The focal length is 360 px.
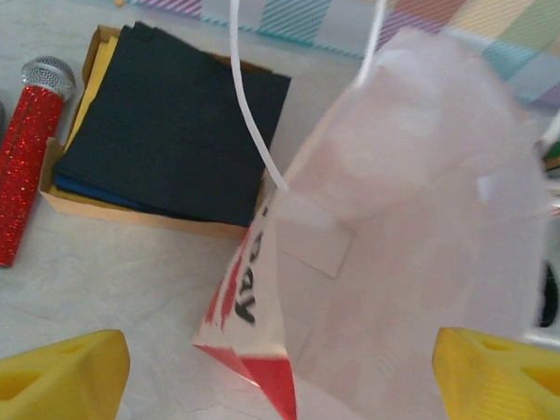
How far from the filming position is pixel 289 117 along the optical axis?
19.64 inches

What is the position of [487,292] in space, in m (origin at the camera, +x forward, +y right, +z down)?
(0.215, 0.125, 0.050)

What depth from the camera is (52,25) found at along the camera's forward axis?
45.3cm

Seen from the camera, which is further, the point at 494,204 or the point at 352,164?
the point at 352,164

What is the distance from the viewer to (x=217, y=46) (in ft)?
1.721

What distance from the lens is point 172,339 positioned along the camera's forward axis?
36.7 centimetres

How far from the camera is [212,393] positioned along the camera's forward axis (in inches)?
14.16

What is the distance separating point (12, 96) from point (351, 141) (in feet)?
1.258

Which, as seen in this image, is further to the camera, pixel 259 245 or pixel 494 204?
pixel 494 204

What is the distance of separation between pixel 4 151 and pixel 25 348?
0.623ft

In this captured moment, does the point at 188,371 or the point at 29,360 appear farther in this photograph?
the point at 188,371

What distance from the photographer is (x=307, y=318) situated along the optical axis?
16.18 inches

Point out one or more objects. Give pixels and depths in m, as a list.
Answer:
- red glitter microphone [29,164]: 0.349 m

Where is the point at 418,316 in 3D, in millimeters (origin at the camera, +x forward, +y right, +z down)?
(266, 103, 79)

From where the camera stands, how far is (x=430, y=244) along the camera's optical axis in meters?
0.288

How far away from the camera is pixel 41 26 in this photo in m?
0.448

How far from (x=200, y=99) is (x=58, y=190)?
0.180 meters

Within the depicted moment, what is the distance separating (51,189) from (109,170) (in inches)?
2.21
